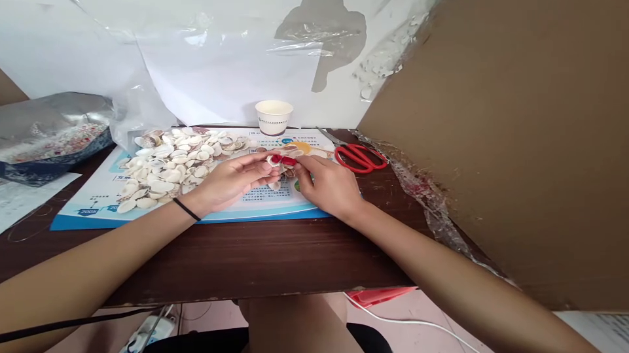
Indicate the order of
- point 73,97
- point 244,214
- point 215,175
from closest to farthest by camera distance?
point 215,175, point 244,214, point 73,97

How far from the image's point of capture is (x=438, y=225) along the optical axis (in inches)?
13.55

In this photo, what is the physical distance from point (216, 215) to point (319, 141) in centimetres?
28.1

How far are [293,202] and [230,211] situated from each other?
0.093 meters

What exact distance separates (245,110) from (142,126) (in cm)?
19.6

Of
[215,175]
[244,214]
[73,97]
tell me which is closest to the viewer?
[215,175]

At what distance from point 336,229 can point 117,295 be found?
0.262m

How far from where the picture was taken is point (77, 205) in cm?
24.7

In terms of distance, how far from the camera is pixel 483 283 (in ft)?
0.809

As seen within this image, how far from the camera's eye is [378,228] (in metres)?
0.270

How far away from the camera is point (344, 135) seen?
481 mm

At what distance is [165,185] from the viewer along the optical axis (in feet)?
0.929

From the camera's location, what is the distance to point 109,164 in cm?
30.2

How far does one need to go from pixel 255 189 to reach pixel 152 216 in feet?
0.468

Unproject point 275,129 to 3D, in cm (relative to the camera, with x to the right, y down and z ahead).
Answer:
(-8.1, -13.0, 41.5)

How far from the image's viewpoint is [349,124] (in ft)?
1.635

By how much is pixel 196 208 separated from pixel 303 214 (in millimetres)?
142

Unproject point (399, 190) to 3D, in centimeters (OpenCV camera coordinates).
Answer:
(14.2, 3.1, 38.9)

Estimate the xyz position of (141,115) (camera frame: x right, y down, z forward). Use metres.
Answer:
(-0.286, -0.133, 0.298)

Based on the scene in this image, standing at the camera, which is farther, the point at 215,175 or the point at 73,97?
the point at 73,97

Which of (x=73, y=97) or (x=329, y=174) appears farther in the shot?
(x=73, y=97)

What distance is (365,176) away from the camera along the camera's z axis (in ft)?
1.311
